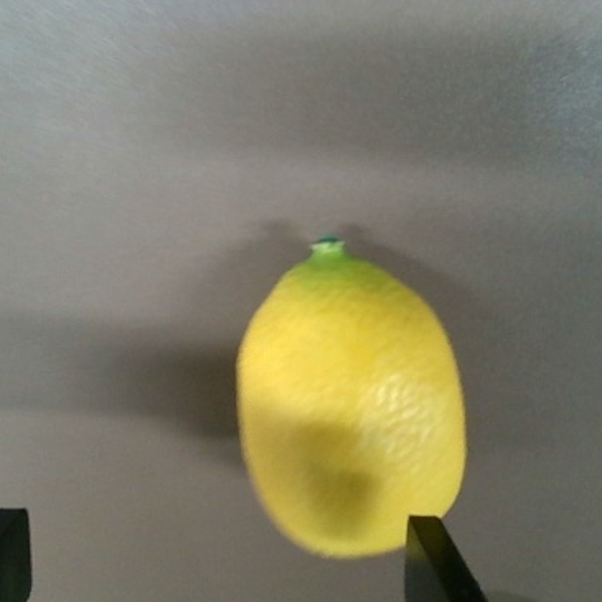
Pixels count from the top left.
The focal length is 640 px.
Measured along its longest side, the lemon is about 8.7 centimeters.
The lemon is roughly 6.0 centimeters across.
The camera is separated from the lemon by 15.8 centimeters.
